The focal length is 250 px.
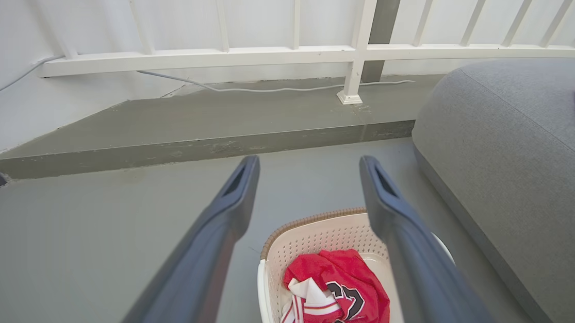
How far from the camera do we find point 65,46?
60.2cm

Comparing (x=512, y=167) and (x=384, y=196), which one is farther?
(x=512, y=167)

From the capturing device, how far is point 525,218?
38.2 cm

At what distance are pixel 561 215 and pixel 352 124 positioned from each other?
0.512 metres

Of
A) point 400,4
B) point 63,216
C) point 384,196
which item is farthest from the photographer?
point 400,4

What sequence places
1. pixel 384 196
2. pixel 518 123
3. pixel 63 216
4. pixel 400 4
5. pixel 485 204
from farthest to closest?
pixel 400 4, pixel 63 216, pixel 485 204, pixel 518 123, pixel 384 196

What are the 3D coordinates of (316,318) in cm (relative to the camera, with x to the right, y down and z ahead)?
(4.8, 25.9, 42.2)

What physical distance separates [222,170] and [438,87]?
59.1 cm

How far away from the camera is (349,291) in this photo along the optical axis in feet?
1.463

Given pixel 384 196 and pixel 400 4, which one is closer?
pixel 384 196

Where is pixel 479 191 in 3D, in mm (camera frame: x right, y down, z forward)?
(370, 58, 462)

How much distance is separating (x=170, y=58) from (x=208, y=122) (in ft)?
0.641

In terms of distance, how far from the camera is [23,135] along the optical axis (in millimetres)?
652

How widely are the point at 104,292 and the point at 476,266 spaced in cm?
76.3

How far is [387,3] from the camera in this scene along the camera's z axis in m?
0.828

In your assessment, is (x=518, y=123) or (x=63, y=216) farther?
(x=63, y=216)

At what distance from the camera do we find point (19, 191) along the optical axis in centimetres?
64.7

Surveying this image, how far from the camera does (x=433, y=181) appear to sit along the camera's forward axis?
0.614 metres

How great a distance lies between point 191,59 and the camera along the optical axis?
0.665 meters

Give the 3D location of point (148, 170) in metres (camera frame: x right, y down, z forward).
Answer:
(-0.383, 0.024, 0.713)

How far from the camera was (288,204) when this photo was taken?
0.640m

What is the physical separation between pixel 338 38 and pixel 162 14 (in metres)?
0.615

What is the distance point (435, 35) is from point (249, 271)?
1117mm
